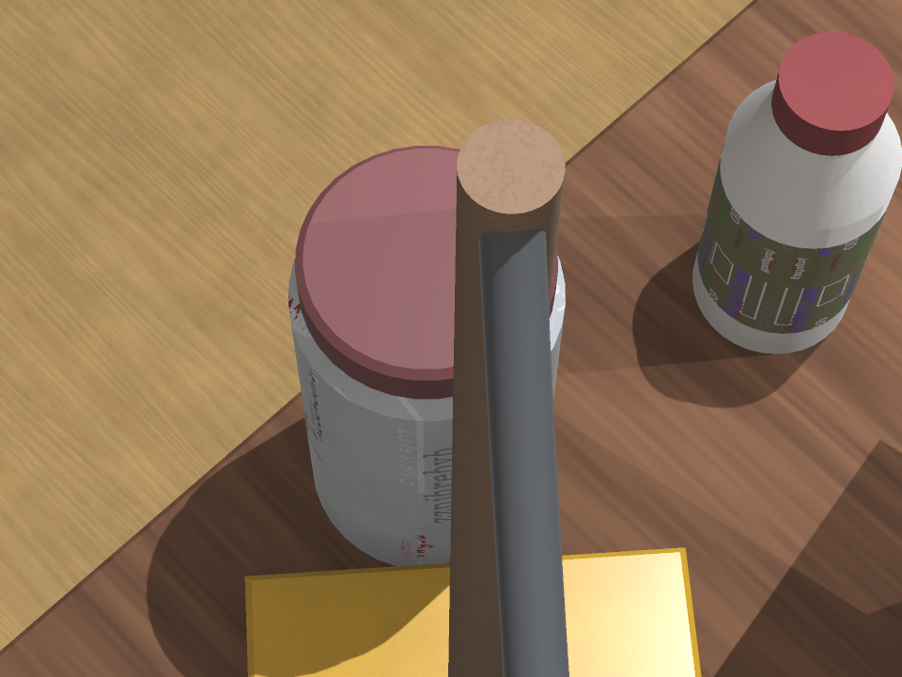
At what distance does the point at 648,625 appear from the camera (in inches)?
23.43

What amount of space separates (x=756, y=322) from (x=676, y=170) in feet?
0.224

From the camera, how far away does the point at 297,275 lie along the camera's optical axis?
0.505 meters

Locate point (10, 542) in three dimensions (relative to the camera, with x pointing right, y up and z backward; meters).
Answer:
(-0.288, -0.133, -1.386)

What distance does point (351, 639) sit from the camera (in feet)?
1.945

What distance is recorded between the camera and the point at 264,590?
0.599m

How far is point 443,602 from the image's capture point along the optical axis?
59.8 centimetres

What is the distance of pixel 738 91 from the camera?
68.6cm

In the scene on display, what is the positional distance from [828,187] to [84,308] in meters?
0.961

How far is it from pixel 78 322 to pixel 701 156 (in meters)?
0.848

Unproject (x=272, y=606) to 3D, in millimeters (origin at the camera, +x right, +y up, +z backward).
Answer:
(-50, -76, -597)

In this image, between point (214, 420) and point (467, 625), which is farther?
point (214, 420)

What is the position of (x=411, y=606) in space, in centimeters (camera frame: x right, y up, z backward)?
(-1.1, -7.5, -59.7)

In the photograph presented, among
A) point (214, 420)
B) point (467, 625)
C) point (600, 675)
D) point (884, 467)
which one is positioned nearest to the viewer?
point (467, 625)

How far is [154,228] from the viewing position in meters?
1.483

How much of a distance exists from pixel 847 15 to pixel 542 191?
0.412 m

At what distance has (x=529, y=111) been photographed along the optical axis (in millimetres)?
1525

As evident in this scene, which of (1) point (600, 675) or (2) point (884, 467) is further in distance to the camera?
(2) point (884, 467)

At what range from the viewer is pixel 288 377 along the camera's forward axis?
1.436 m

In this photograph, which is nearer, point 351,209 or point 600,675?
point 351,209

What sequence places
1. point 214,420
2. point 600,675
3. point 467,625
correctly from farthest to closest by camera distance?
1. point 214,420
2. point 600,675
3. point 467,625

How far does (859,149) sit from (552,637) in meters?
0.266

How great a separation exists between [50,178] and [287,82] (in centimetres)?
18.3
